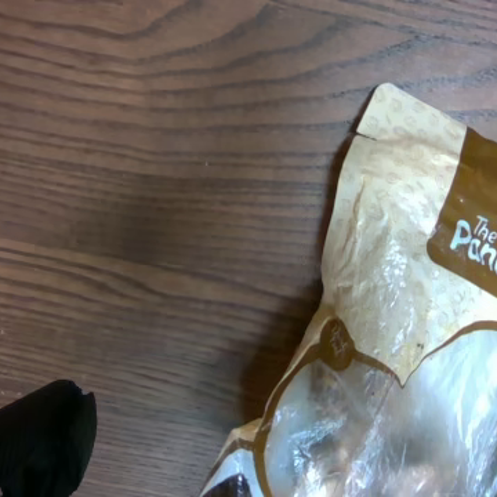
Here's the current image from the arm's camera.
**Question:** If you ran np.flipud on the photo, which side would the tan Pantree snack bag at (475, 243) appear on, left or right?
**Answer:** Right.

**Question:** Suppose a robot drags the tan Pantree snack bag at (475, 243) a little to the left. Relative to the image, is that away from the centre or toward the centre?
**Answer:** Toward the centre.

